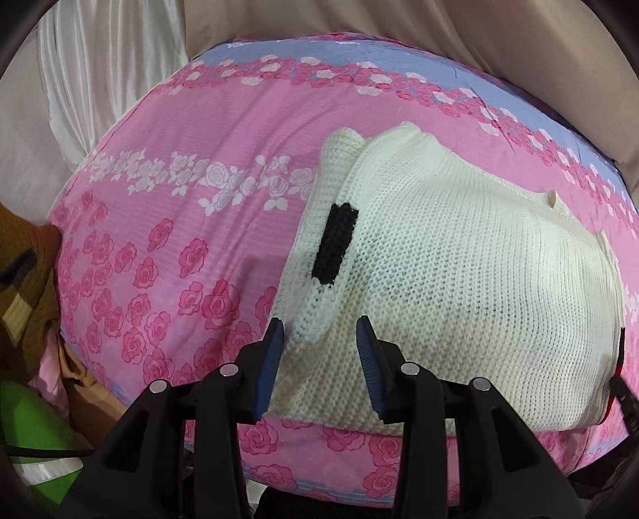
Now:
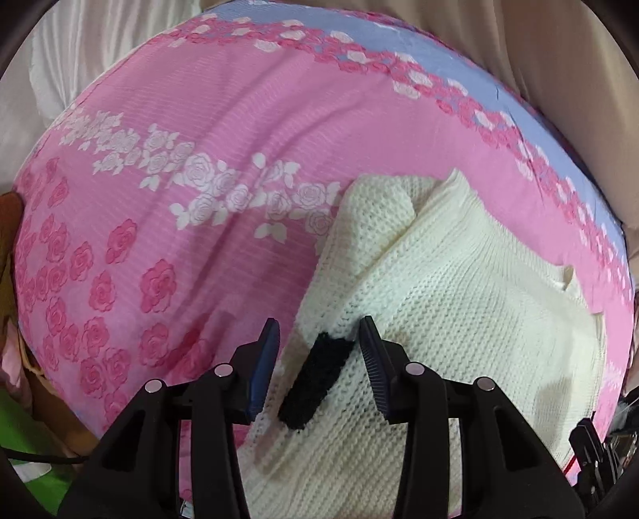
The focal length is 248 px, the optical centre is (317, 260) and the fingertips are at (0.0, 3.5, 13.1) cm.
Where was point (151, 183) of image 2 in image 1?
[180, 191]
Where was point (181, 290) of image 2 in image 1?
[212, 252]
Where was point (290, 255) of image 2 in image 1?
[292, 217]
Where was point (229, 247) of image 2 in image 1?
[245, 216]
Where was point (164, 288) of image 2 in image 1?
[198, 256]
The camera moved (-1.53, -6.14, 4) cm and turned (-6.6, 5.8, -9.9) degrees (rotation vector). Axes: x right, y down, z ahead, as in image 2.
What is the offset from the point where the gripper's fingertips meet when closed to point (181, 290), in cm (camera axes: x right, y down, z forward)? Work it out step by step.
In image 1: (212, 252)
Lens distortion: too large to triangulate
Estimated depth ~ 14.0 cm
Right of the camera ~ -8.7 cm
Down from the camera ~ 1.9 cm
From the fingertips = (right, down, depth) - fingertips = (-8.7, 1.9, 14.0) - (0.0, 3.5, 13.1) = (-8.7, -1.6, 0.9) cm
Would closing now pinch that exact spot? no
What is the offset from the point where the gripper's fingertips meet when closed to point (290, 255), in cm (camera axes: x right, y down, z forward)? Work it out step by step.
In image 1: (292, 217)
Lens distortion: small
With the camera's turn undone = (292, 217) rotated by (6.6, -5.8, 9.9) degrees = (276, 180)
Parallax in y = 180 - 255 = -75 px
Pixels from centre = 180 - 260 = -80 px
Depth = (focal length * move down - pixels from centre * move ahead) / parallax = (248 * (-6.14) - (-80) * 4) / (-75) = (-1522.72 - (-320)) / (-75) = -1202.72 / (-75) = 16.0 cm
Right of the camera = (x - centre x) * depth / focal length = (290 - 317) * 16.0 / 248 = -1.7 cm
Down from the camera = (y - centre y) * depth / focal length = (255 - 260) * 16.0 / 248 = -0.3 cm
From the fingertips = (right, down, depth) - fingertips = (-1.7, -0.3, 16.0) - (0.0, 3.5, 13.1) = (-1.7, -3.8, 2.9) cm
Would closing now pinch that exact spot? no
